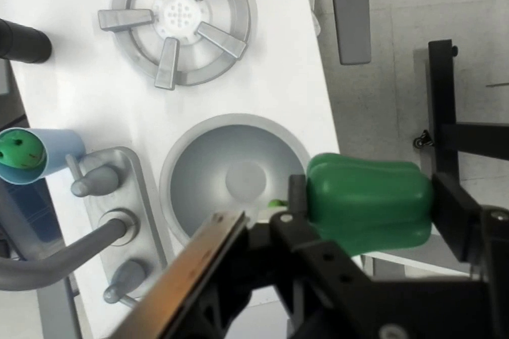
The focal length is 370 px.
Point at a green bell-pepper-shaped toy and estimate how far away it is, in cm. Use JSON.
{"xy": [370, 203], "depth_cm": 14.2}
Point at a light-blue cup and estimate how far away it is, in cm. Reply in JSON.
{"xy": [65, 150], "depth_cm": 33.6}
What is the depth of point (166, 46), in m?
0.347
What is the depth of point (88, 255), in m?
0.297
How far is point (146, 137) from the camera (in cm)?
37.6
